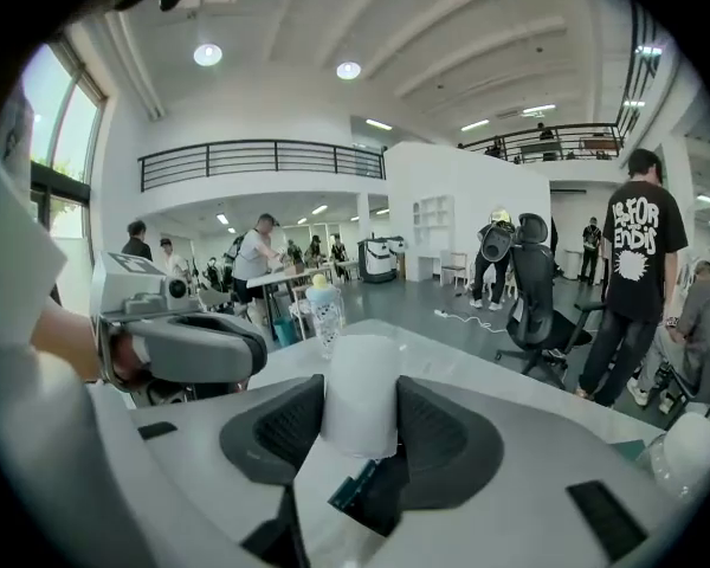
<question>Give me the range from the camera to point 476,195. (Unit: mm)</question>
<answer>Roughly 2945 millimetres.</answer>
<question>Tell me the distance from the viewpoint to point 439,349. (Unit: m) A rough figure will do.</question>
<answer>It's about 0.48 metres away.</answer>
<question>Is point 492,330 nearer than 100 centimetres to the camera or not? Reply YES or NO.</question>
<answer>NO</answer>
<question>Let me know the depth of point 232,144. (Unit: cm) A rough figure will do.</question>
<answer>279 centimetres or so.</answer>
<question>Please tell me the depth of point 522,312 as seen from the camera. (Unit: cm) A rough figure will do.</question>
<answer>Around 93 centimetres.</answer>
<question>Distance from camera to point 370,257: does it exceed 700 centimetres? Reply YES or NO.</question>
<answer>NO</answer>
